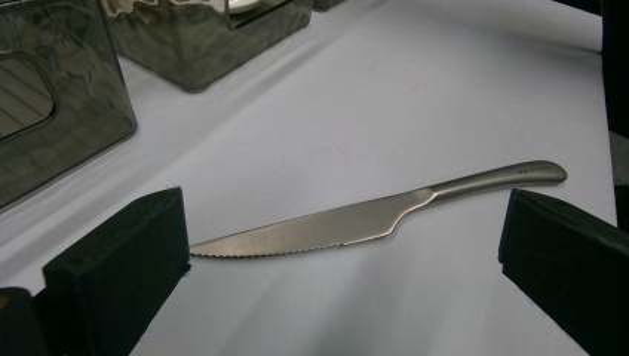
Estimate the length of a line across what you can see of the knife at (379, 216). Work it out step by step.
True size ≈ 2.2 cm
Edge pixels: (375, 199), (384, 237)
Size in pixels = √((384 − 375)² + (237 − 199)²) = 39 px
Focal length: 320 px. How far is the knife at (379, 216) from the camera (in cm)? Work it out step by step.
Distance = focal length × true size / size in pixels = 320 × 2.2 / 39 = 18.1 cm
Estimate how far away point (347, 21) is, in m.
0.313
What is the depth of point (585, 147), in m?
0.243
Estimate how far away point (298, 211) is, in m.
0.167
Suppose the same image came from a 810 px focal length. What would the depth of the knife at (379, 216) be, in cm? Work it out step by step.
Distance = focal length × true size / size in pixels = 810 × 2.2 / 39 = 45.7 cm
